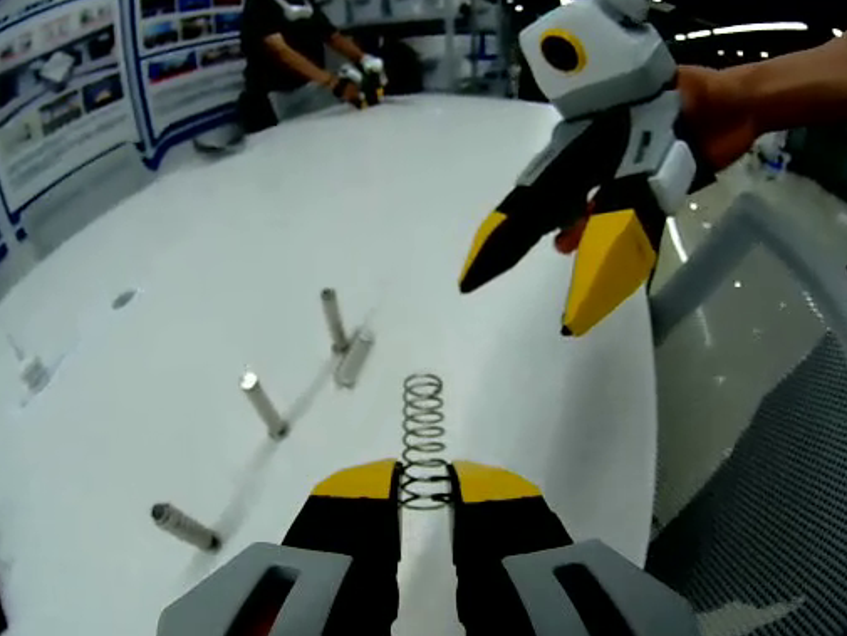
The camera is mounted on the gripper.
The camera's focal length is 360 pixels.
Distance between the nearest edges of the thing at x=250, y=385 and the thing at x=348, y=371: 53 millimetres
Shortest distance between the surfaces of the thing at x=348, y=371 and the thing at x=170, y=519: 143 millimetres
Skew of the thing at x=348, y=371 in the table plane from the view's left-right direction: 74°
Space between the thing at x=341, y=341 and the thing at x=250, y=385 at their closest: 76 millimetres
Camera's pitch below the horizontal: 42°
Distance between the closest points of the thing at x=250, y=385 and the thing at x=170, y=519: 80 millimetres
